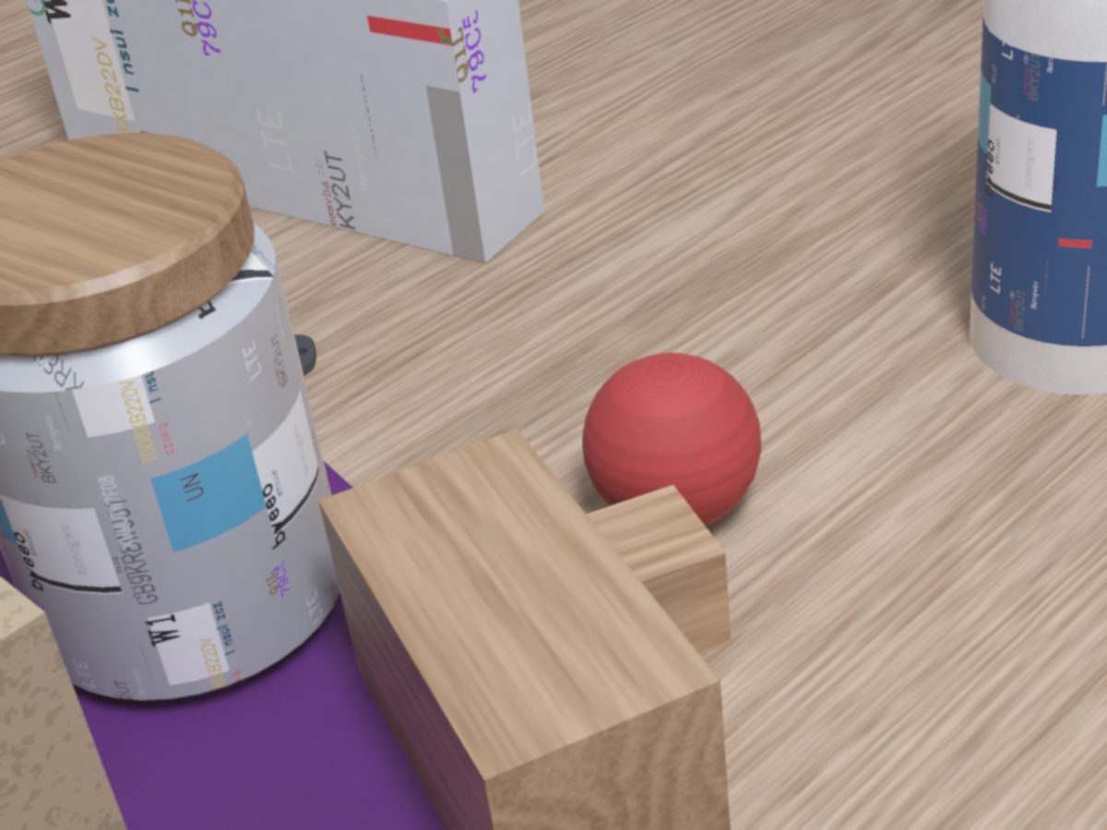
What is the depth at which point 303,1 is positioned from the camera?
50.9cm

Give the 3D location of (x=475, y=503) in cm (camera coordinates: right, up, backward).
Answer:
(-1.6, -1.8, -35.4)

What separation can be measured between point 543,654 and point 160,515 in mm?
89

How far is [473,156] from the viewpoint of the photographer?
1.670 ft

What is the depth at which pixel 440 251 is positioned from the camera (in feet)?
1.76

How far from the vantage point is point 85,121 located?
0.60m

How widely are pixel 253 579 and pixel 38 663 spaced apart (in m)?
0.14

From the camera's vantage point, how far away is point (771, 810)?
34.4 cm

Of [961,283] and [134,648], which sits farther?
[961,283]

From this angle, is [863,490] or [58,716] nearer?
[58,716]

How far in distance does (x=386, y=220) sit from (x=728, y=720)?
23.5 cm

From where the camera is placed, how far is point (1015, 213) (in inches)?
16.70

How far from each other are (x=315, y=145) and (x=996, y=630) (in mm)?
272

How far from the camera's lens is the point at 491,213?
0.53m

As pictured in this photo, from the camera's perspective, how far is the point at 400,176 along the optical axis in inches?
20.78

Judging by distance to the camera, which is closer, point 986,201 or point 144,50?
point 986,201

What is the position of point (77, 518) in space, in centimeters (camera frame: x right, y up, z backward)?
(-9.7, -2.1, -35.0)
